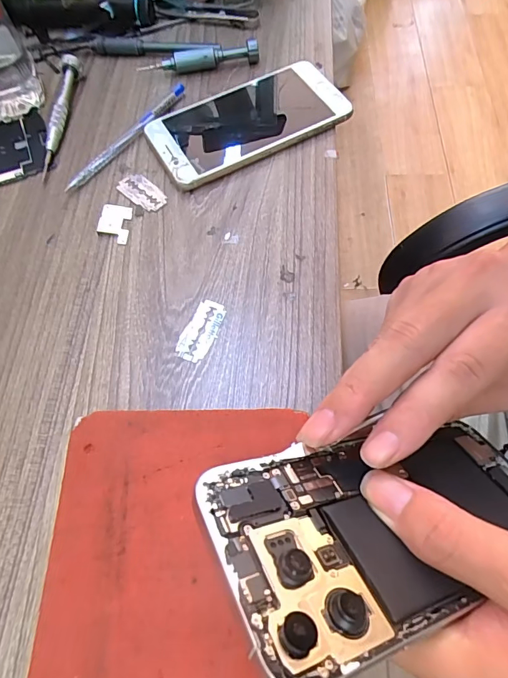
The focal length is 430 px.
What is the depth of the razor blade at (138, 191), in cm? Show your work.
Edge pixels: (123, 178), (161, 208)
Actual size across the line of sight ≈ 3.7 cm
Size in pixels = √((161 - 123)² + (208 - 178)²) = 48 px
Distance from the camera = focal length · actual size / size in pixels = 430 · 3.7 / 48 = 33.1 cm
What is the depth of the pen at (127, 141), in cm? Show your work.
Edge pixels: (65, 192), (184, 87)
Actual size across the line of sight ≈ 12.7 cm
Size in pixels = √((184 - 65)² + (192 - 87)²) = 159 px
Distance from the camera = focal length · actual size / size in pixels = 430 · 12.7 / 159 = 34.3 cm
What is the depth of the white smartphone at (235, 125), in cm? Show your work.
Edge pixels: (158, 161), (334, 84)
Actual size across the line of sight ≈ 15.3 cm
Size in pixels = √((334 - 158)² + (161 - 84)²) = 192 px
Distance from the camera = focal length · actual size / size in pixels = 430 · 15.3 / 192 = 34.3 cm
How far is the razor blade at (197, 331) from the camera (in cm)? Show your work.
Edge pixels: (219, 303), (184, 360)
Actual size across the line of sight ≈ 4.2 cm
Size in pixels = √((219 - 184)² + (360 - 303)²) = 67 px
Distance from the camera = focal length · actual size / size in pixels = 430 · 4.2 / 67 = 27.0 cm
